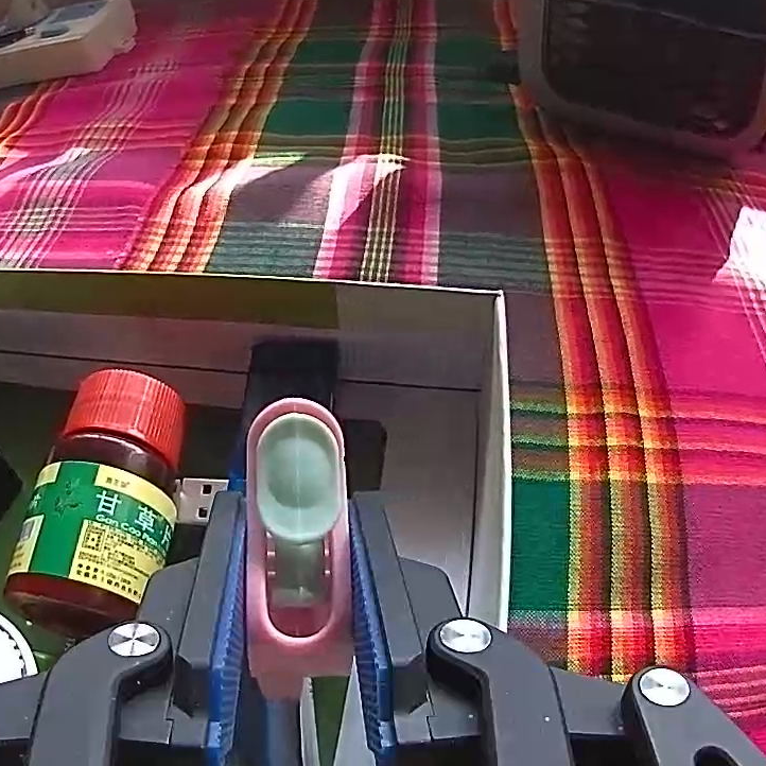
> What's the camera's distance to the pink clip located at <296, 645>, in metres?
roughly 0.098 m
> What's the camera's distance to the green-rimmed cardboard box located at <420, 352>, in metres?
roughly 0.158 m
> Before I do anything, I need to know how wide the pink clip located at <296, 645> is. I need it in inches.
roughly 0.7 in
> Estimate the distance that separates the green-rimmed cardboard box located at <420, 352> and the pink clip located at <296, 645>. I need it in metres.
roughly 0.082 m
